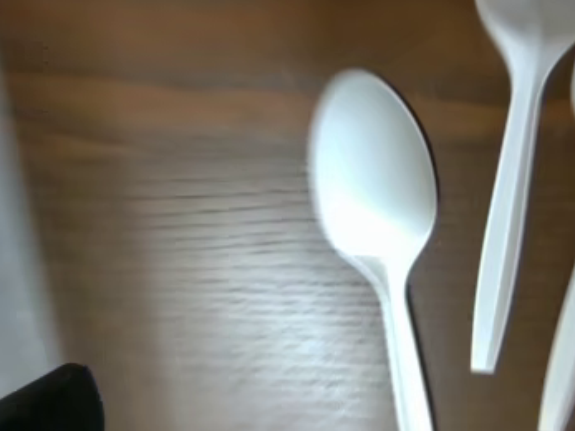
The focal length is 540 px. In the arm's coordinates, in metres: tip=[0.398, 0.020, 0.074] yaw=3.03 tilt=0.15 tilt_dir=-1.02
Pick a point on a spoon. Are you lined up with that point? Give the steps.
Spoon: at (373, 186)
Going straight down, the gripper lands at: (355, 238)
Offset right in the image: about 0.006 m
Offset up in the image: about 0.018 m
Image right, in the arm's axes = (cos(yaw), sin(yaw)) = (cos(3.03), sin(3.03)) = (-0.994, 0.111)
Image up, in the arm's axes = (-sin(yaw), cos(yaw)) = (-0.111, -0.994)
Move = offset right * image right + offset up * image up = 0.006 * (-0.994, 0.111) + 0.018 * (-0.111, -0.994) = (-0.008, -0.017) m
New position = tip + move = (0.398, 0.020) + (-0.008, -0.017) = (0.390, 0.003) m
Distance to move = sqrt((-0.008)^2 + (-0.017)^2) = 0.019 m
Lined up (within 0.02 m)? 0.019 < 0.02, so yes
